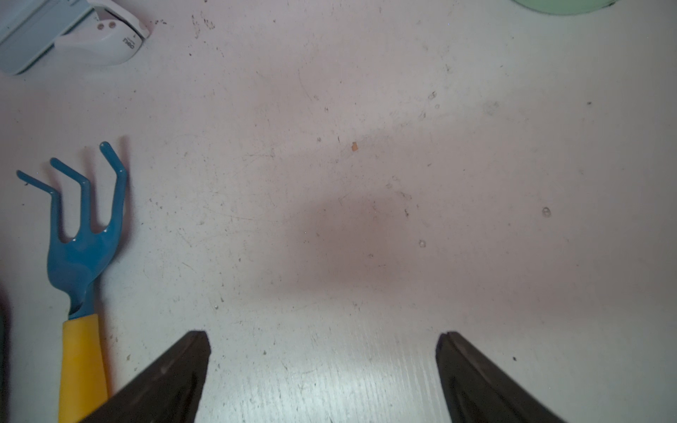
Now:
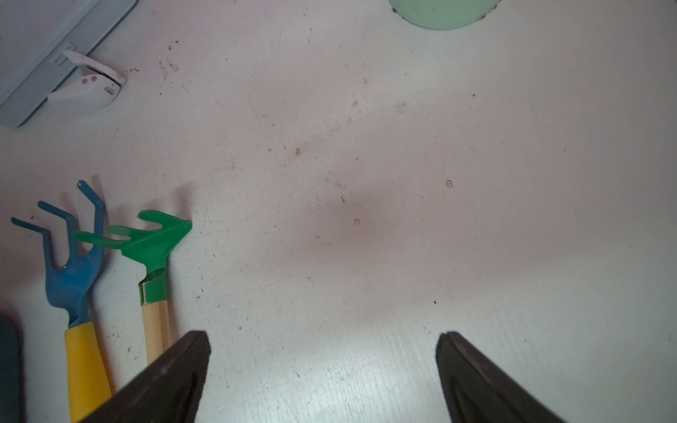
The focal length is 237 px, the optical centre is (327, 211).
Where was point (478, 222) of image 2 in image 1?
[580, 267]
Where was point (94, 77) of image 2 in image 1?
[112, 24]
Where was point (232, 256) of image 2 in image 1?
[262, 264]
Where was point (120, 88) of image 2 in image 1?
[142, 41]
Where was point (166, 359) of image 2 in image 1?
on the gripper
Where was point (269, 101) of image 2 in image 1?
[323, 79]
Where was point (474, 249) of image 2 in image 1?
[572, 300]
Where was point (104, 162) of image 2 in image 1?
[117, 128]
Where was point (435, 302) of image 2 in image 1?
[514, 360]
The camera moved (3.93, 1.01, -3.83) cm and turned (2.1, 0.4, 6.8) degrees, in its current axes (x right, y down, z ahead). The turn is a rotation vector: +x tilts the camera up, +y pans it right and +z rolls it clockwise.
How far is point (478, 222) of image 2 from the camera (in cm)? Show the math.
In image 1: (580, 267)
Lens distortion: small
Corrected for the turn = (580, 267) rotated by (-2.1, -0.4, -6.8) degrees = (584, 245)
Shift in x = 584 - 478 = 106 px
Pixels from centre = 584 - 327 = 257 px
Depth = (focal length * move right - pixels from centre * move ahead) / shift = (237 * 3.93 - 257 * (-3.83)) / 106 = (931.41 - (-984.31)) / 106 = 1915.72 / 106 = 18.1 cm
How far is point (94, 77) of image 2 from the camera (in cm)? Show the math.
In image 1: (112, 24)
Lens distortion: small, but non-square pixels can throw off triangulation
Depth by eye ≈ 23.0 cm
